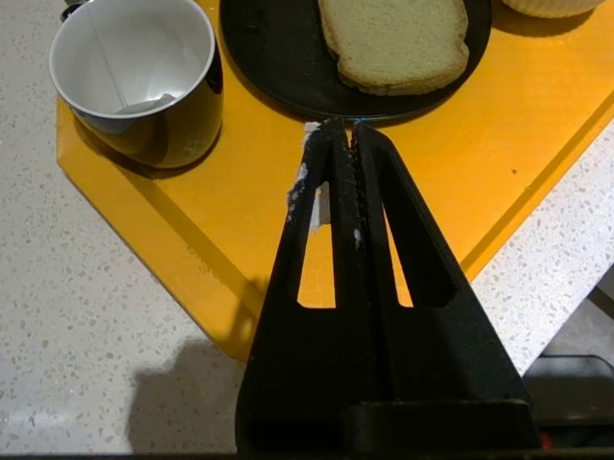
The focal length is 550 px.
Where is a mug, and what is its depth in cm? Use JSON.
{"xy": [132, 55], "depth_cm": 34.9}
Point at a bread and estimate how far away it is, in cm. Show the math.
Pixel: (393, 13)
Edges: (322, 26), (463, 7)
Apparent size = √((463 - 322)² + (26 - 7)²) = 142 px
Real size ≈ 10.3 cm
Depth = focal length · real size / apparent size = 550 · 10.3 / 142 = 39.9 cm
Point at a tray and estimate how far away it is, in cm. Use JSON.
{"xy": [490, 148], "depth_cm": 37.8}
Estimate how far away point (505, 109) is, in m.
0.392
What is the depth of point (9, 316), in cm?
33.6
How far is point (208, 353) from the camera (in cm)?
32.3
